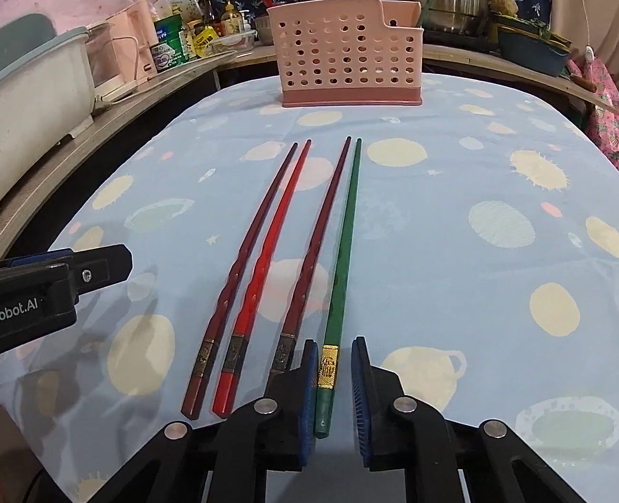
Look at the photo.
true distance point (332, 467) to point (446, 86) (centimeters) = 50.8
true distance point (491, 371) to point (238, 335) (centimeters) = 12.0
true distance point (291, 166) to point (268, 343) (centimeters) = 15.6
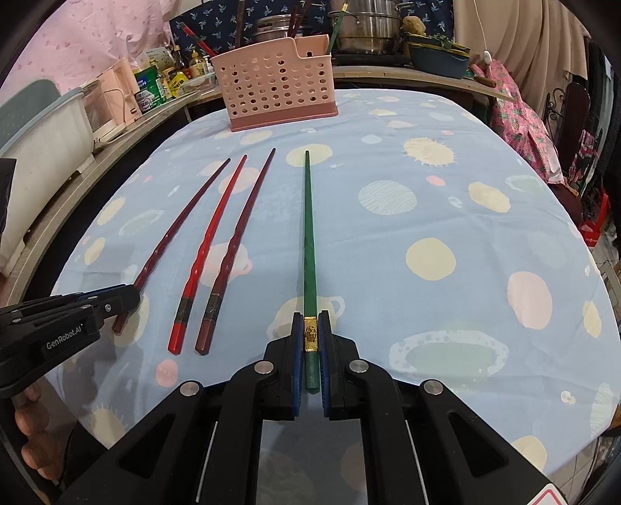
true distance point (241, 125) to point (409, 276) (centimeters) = 36.7
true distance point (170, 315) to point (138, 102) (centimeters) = 94.5
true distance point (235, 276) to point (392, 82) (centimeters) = 73.0
